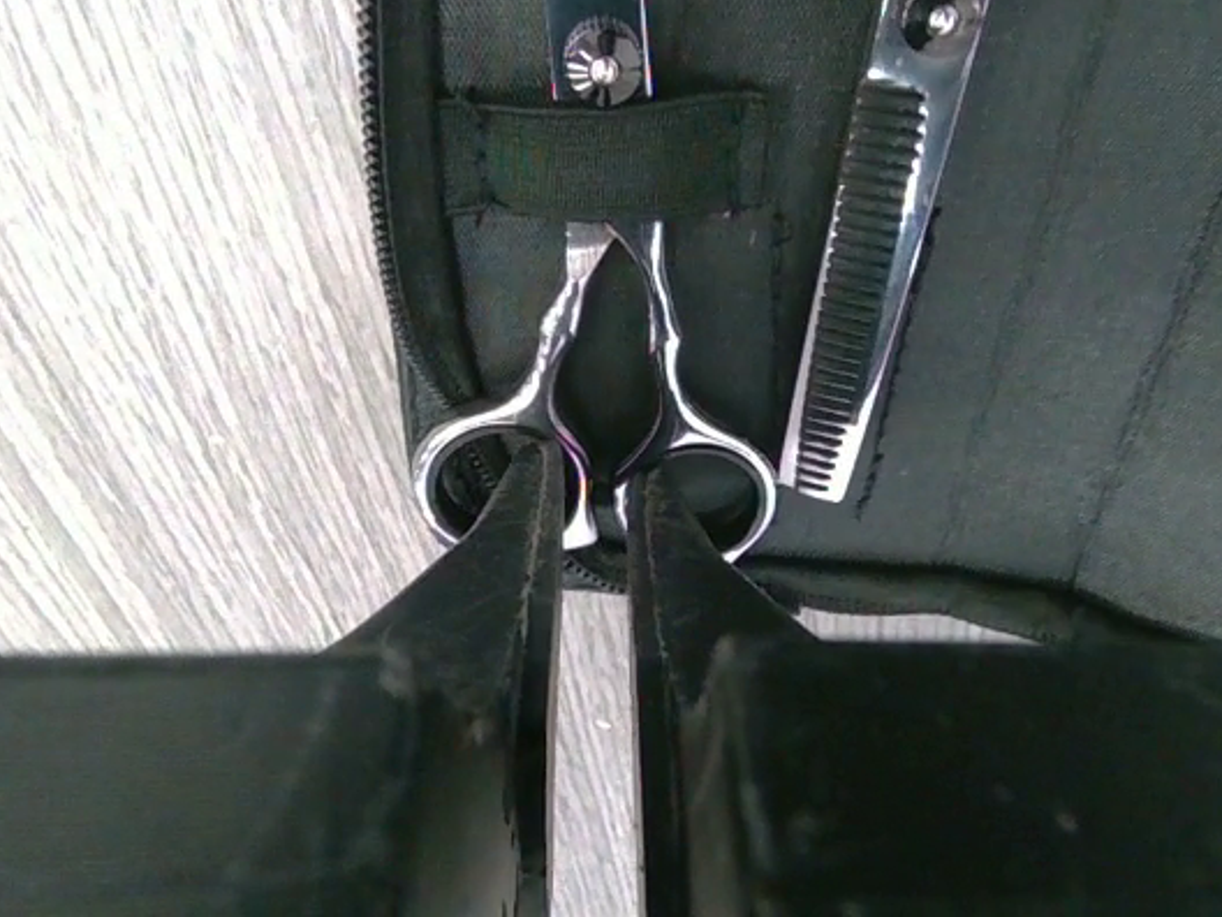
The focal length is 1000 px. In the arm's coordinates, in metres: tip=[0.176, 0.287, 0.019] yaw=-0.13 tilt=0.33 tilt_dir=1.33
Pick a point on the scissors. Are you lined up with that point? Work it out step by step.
Scissors: at (595, 8)
Spot straight below the gripper: (604, 455)
Error right in the picture: about -0.001 m
Error up in the picture: about 0.067 m
Picture right, in the arm's axes = (cos(yaw), sin(yaw)) = (cos(-0.13), sin(-0.13)) = (0.992, -0.130)
Picture up, in the arm's axes = (-sin(yaw), cos(yaw)) = (0.130, 0.992)
Move = error right * picture right + error up * picture up = -0.001 * (0.992, -0.130) + 0.067 * (0.130, 0.992) = (0.008, 0.067) m
New position = tip + move = (0.176, 0.287) + (0.008, 0.067) = (0.184, 0.354) m
Length of the move = sqrt(0.008^2 + 0.067^2) = 0.067 m
Lined up (within 0.02 m)? 0.067 >= 0.02, so no
